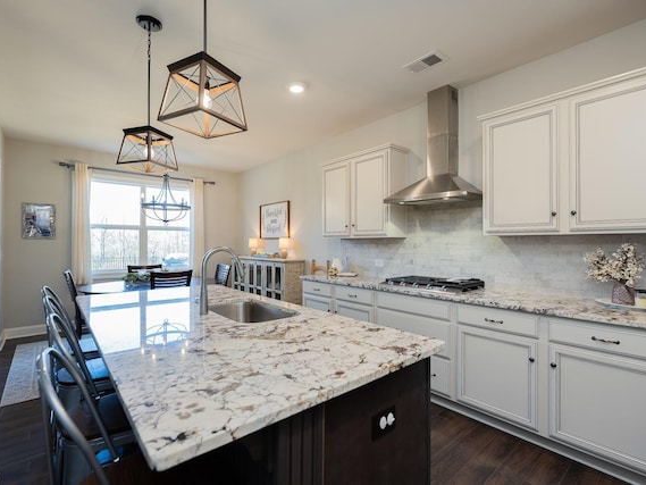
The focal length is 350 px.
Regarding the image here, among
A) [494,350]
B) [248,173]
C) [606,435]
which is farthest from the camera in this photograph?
[248,173]

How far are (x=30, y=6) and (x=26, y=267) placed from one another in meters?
3.84

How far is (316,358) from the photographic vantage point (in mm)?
1156

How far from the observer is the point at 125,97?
3.25 metres

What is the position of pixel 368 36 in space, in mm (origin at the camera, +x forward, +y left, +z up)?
(2352, -310, 1399)

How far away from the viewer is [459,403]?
8.44 feet

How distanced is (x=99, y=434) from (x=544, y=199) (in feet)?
8.98

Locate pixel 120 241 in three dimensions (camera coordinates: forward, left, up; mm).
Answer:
(5340, 3123, 18)

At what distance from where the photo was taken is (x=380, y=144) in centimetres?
375

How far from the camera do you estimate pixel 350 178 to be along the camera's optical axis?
146 inches

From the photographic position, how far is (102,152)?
16.9ft

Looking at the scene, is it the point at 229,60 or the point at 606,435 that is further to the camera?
the point at 229,60

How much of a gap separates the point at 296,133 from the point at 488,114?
92.8 inches

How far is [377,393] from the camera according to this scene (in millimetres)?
1123

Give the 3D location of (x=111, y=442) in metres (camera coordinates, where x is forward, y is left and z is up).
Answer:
(1.19, 0.73, -0.69)

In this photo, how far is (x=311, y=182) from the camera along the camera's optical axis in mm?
4828

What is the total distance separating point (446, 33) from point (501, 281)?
1.89m

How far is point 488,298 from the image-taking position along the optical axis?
7.83ft

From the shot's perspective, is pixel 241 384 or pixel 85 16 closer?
pixel 241 384

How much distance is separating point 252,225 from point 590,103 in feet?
16.3

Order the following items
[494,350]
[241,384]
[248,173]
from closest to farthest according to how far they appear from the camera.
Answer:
[241,384] → [494,350] → [248,173]

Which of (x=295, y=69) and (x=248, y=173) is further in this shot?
(x=248, y=173)

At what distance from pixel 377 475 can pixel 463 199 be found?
7.33 ft
